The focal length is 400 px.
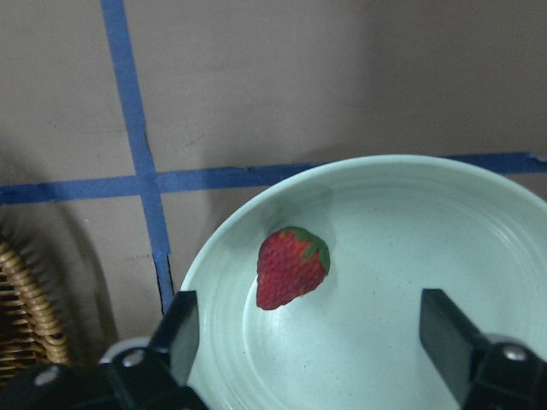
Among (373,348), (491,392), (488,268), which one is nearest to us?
(491,392)

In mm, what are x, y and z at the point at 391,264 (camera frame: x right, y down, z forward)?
(52, 28, 186)

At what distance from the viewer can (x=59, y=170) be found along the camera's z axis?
190 millimetres

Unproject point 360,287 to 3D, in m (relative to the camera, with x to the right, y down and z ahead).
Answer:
(0.038, 0.040, 0.191)

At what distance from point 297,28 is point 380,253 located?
0.343ft

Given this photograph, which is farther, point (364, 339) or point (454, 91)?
point (364, 339)

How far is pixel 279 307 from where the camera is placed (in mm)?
197

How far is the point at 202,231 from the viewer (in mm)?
195

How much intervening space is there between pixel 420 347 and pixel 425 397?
0.03 meters

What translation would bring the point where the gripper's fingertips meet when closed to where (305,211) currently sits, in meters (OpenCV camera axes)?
(0.000, -0.035, 0.017)

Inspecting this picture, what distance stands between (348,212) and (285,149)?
0.04 m

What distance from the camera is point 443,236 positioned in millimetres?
179

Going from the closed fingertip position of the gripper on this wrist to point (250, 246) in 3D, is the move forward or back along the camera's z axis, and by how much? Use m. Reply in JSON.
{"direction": "forward", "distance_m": 0.022}

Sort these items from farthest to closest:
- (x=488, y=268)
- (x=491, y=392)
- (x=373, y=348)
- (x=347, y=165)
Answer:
(x=373, y=348), (x=488, y=268), (x=347, y=165), (x=491, y=392)

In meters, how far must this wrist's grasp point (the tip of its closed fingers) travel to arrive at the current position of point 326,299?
0.04

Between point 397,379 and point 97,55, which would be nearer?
point 97,55

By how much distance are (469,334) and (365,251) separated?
0.245 ft

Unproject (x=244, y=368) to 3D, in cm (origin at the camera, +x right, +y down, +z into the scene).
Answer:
(-1.9, 8.5, 20.6)

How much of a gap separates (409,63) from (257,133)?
7.0 centimetres

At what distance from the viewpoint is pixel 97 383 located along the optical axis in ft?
0.30

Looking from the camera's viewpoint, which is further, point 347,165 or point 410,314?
point 410,314

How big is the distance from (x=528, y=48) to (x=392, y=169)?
7.3 cm

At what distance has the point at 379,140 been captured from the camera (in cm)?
17.5

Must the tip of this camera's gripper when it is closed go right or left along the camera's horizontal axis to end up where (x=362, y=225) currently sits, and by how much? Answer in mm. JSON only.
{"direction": "right", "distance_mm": 26}

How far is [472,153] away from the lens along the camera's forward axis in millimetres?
173

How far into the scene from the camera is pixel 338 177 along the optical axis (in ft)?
0.53

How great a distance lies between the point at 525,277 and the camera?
17.9 centimetres
